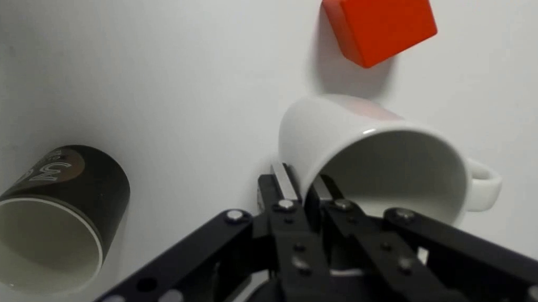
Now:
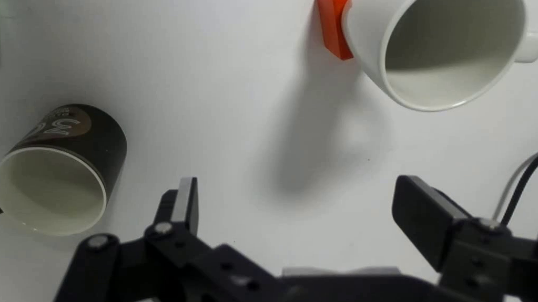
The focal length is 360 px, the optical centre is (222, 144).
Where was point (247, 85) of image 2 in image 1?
[255, 108]
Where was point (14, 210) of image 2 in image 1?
[2, 271]
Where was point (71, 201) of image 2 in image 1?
[68, 254]
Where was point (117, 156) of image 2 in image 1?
[118, 201]
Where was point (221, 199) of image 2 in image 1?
hidden
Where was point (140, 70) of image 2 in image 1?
[136, 102]
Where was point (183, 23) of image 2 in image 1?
[178, 47]
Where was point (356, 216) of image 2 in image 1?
hidden
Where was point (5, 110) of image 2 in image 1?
out of view
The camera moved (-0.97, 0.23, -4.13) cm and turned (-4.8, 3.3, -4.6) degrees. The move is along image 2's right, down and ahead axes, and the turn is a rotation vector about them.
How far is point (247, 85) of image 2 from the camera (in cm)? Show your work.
Match in image 1: (255, 108)
Lens distortion: small
Without the rotation = (255, 108) rotated by (4.8, -3.3, 4.6) degrees = (238, 79)
Parallax in x = 238 - 247 = -9 px, too small to triangulate
Depth by eye ~ 34.6 cm
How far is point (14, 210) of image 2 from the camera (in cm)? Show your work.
Match in image 1: (2, 271)
Lens distortion: small
Without the rotation = (2, 271) rotated by (4.8, -3.3, 4.6) degrees = (-30, 223)
Parallax in x = -30 - 14 = -44 px
Pixels from centre = -30 - 222 = -252 px
Depth = (focal length * move right - pixels from centre * move ahead) / parallax = (360 * (-0.97) - (-252) * (-4.13)) / (-44) = (-349.2 - 1040.76) / (-44) = -1389.96 / (-44) = 31.6 cm
